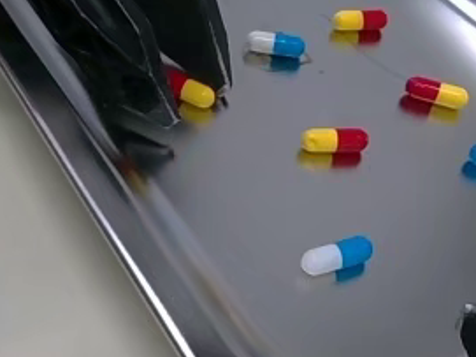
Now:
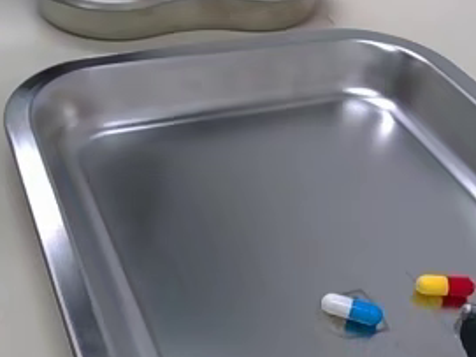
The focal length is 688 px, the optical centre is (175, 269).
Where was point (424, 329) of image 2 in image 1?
[345, 58]
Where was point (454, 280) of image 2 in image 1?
[368, 14]
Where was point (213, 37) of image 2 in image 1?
out of view
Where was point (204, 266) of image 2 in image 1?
hidden
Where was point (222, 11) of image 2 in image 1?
out of view
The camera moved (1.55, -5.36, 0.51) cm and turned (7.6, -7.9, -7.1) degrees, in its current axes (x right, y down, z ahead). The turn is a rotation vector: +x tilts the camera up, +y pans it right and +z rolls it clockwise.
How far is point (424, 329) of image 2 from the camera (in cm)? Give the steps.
Match in image 1: (345, 58)
Lens distortion: small
With the camera's turn undone = (345, 58) rotated by (-7.6, 7.9, 7.1) degrees = (463, 176)
Shift in y = 176 - 329 = -153 px
Pixels from centre = 176 - 269 = -93 px
Depth = (focal length × move down - pixels from centre × move ahead) / shift = (688 × (-5.36) - (-93) × 0.51) / (-153) = (-3687.68 - (-47.43)) / (-153) = -3640.25 / (-153) = 23.8 cm
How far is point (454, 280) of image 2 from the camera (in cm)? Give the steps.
Match in image 1: (368, 14)
Lens distortion: small
With the camera's turn undone = (368, 14) rotated by (-7.6, 7.9, 7.1) degrees = (491, 135)
Shift in y = 135 - 280 = -145 px
Pixels from centre = 135 - 269 = -134 px
Depth = (focal length × move down - pixels from centre × move ahead) / shift = (688 × (-5.36) - (-134) × 0.51) / (-145) = (-3687.68 - (-68.34)) / (-145) = -3619.34 / (-145) = 25.0 cm
